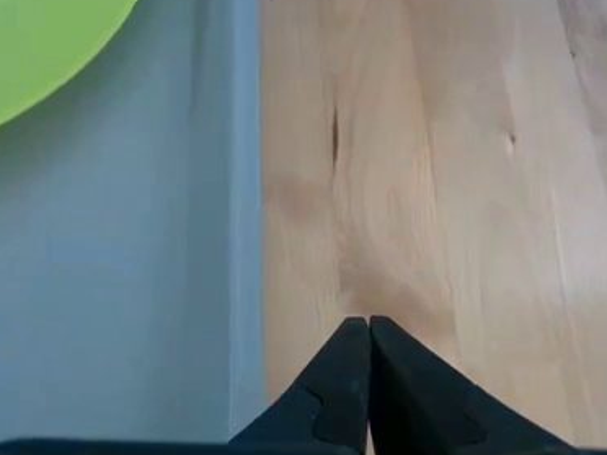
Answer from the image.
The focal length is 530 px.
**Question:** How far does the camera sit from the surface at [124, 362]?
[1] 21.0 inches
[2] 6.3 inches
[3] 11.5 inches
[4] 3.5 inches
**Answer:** 2

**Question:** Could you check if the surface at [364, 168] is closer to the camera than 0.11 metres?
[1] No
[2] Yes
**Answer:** 1

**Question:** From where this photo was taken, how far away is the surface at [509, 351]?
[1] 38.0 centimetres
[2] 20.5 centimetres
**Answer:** 2

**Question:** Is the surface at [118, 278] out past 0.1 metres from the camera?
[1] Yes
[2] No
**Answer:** 1

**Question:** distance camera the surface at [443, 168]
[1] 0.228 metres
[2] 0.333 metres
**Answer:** 1

